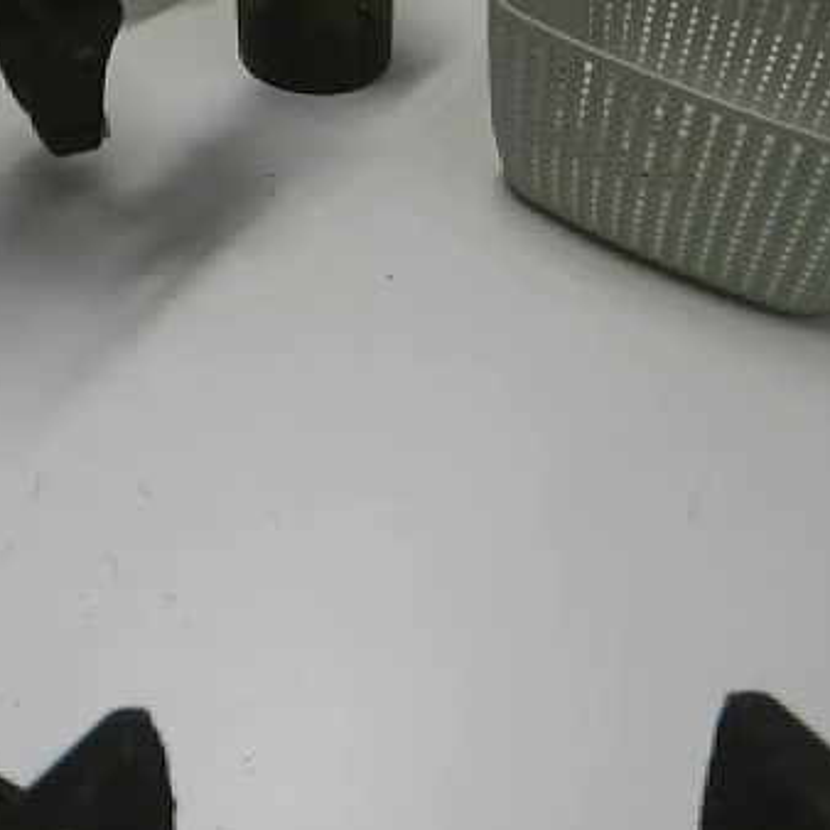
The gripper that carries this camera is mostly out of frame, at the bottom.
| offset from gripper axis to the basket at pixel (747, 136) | right 5 in, then up 1 in |
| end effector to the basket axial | 15 in |
